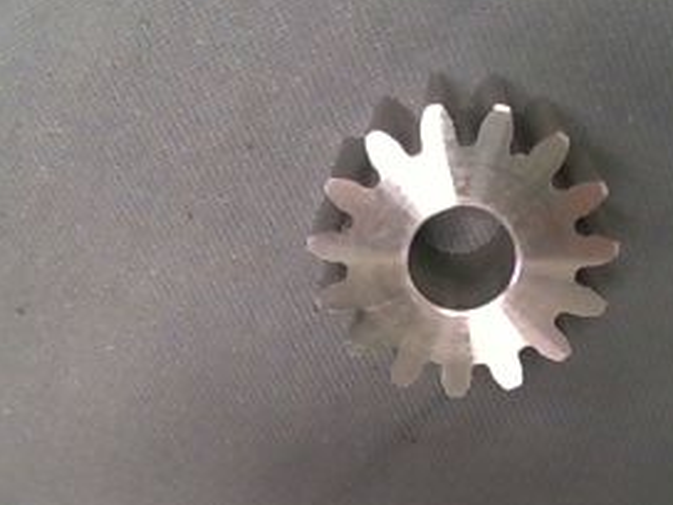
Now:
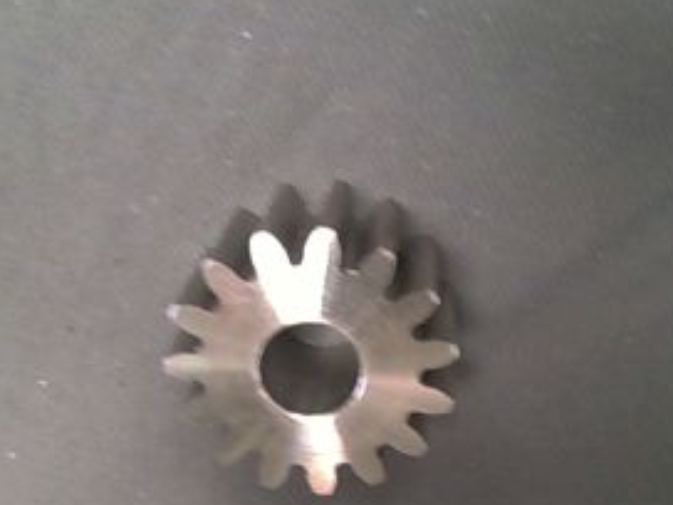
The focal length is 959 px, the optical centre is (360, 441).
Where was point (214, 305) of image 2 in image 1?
[371, 180]
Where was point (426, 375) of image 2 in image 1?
[581, 273]
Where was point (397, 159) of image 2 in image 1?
[556, 54]
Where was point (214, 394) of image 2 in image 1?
[355, 278]
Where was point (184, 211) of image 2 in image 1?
[326, 94]
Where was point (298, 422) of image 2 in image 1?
[440, 315]
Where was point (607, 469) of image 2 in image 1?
out of view
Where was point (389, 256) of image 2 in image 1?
[563, 139]
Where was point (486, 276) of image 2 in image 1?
[631, 187]
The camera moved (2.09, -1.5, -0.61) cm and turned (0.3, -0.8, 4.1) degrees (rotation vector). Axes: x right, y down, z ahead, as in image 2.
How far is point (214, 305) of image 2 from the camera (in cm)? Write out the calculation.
Same point in image 1: (371, 180)
Lens distortion: small
With the camera's turn undone = (371, 180) rotated by (-0.3, 0.8, -4.1) degrees = (366, 185)
Parallax in x = 366 - 214 = 152 px
Pixels from centre = 366 - 360 = 6 px
Depth = (focal length · move right - pixels from centre · move ahead) / parallax = (959 · 2.09 - 6 · (-0.61)) / 152 = (2004.31 - (-3.66)) / 152 = 2007.97 / 152 = 13.2 cm
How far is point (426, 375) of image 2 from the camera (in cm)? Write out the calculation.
Same point in image 1: (581, 273)
Lens distortion: small
With the camera's turn undone = (581, 273) rotated by (-0.3, 0.8, -4.1) degrees = (582, 262)
Parallax in x = 582 - 426 = 156 px
Pixels from centre = 582 - 360 = 222 px
Depth = (focal length · move right - pixels from centre · move ahead) / parallax = (959 · 2.09 - 222 · (-0.61)) / 156 = (2004.31 - (-135.42)) / 156 = 2139.73 / 156 = 13.7 cm
